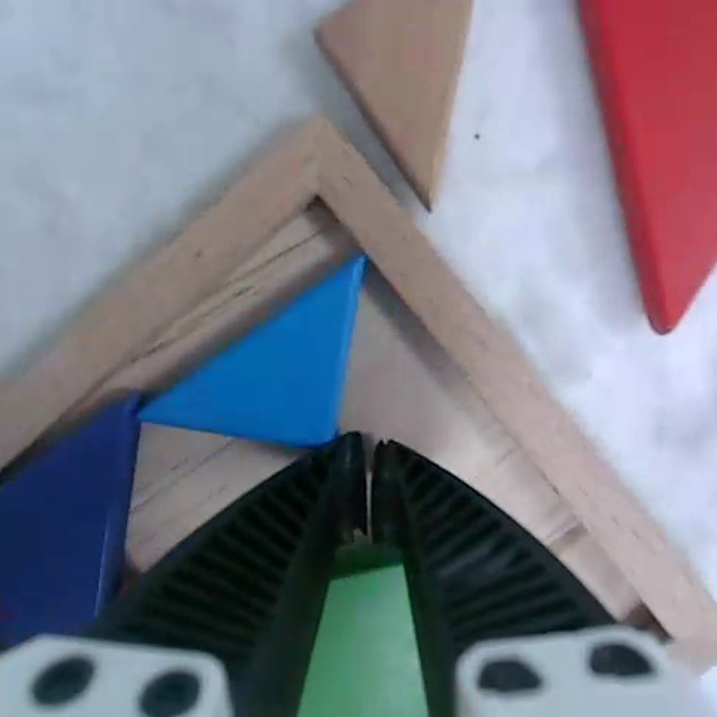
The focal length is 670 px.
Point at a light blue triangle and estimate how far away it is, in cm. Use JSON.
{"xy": [283, 372], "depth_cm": 11.5}
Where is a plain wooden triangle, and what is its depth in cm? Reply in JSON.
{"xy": [402, 67], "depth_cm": 10.6}
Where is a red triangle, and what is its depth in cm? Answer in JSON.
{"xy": [708, 121], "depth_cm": 11.0}
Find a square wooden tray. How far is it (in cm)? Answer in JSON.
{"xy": [501, 366], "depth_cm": 12.0}
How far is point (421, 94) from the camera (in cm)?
10.7
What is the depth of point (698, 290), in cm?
11.4
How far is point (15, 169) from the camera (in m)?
0.111
